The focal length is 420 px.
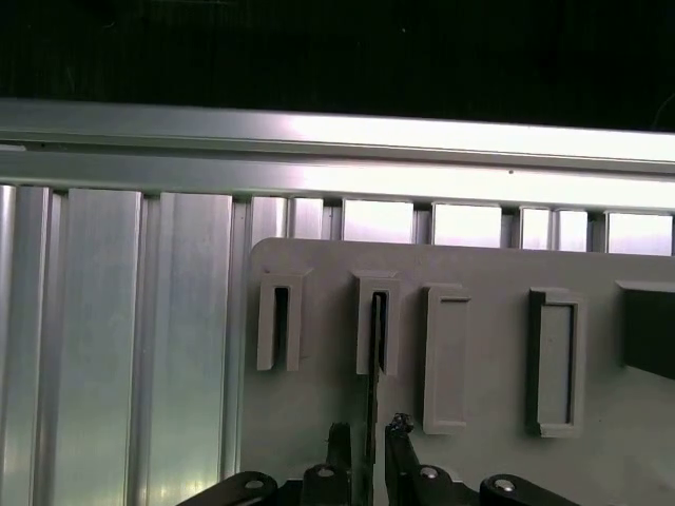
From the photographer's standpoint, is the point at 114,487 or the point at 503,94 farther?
the point at 503,94

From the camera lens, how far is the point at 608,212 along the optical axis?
0.188 meters

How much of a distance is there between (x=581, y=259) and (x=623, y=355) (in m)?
0.045

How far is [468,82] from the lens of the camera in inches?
38.96

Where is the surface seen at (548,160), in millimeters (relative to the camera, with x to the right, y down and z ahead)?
(96, -44, 186)

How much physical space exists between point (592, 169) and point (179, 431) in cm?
21.7

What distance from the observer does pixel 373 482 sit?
17.3 cm

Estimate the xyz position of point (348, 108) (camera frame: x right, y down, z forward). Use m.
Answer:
(0.029, -0.351, 0.972)

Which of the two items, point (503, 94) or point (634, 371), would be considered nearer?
point (634, 371)

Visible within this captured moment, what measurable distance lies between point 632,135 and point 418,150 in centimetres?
9.8

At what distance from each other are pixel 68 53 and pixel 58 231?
1025 mm

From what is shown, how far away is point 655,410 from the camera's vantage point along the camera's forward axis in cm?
18.0

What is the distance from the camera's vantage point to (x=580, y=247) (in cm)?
18.6

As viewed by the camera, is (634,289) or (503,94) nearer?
(634,289)

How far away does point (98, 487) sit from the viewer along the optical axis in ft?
0.583

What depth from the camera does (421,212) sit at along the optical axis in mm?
187

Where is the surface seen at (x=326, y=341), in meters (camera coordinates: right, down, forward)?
(-0.004, 0.035, 0.176)

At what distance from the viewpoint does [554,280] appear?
17.9 centimetres

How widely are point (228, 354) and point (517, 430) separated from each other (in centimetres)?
12.8

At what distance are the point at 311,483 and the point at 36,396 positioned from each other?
14.0 cm

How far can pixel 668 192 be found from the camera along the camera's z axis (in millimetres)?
188
